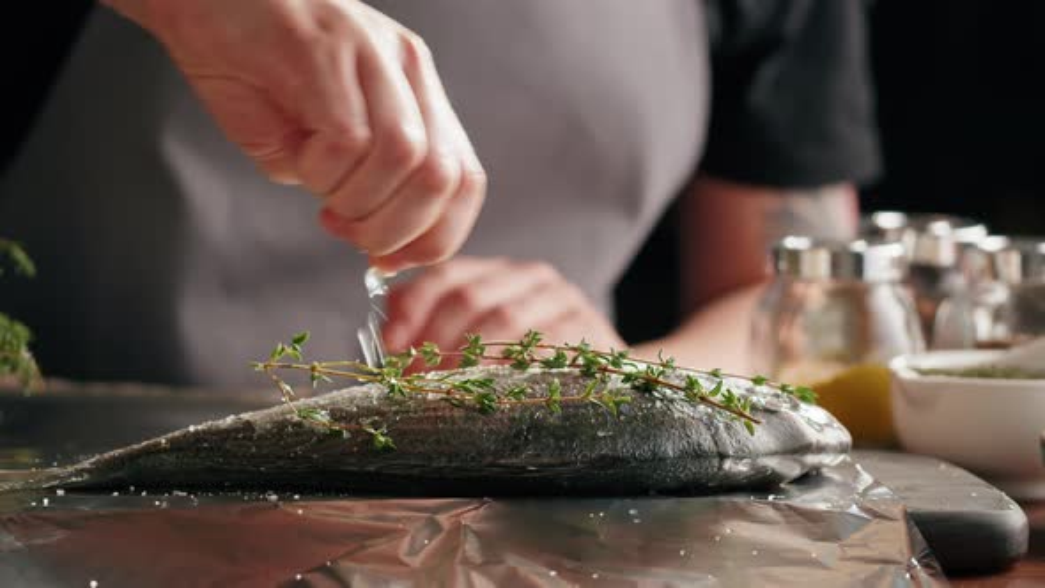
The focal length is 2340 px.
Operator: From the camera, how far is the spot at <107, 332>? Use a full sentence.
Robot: The photo places the spot at <107, 332> at a depth of 127cm.
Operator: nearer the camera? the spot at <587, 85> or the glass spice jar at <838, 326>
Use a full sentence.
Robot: Comparing the spot at <587, 85> and the glass spice jar at <838, 326>, the smaller distance from the camera belongs to the glass spice jar at <838, 326>.
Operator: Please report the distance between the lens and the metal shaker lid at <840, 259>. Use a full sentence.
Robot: The distance from the camera to the metal shaker lid at <840, 259> is 93cm.
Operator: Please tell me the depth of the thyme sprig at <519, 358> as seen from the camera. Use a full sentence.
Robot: The camera sees the thyme sprig at <519, 358> at a depth of 76cm.
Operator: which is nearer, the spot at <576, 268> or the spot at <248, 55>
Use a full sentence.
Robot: Between the spot at <248, 55> and the spot at <576, 268>, the nearer to the camera turns out to be the spot at <248, 55>.
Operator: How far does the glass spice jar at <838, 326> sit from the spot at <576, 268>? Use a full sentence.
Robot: The actual distance between the spot at <576, 268> and the glass spice jar at <838, 326> is close to 39cm.
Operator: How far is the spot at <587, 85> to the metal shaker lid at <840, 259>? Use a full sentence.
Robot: As the crow flies, the spot at <587, 85> to the metal shaker lid at <840, 259> is 39cm.
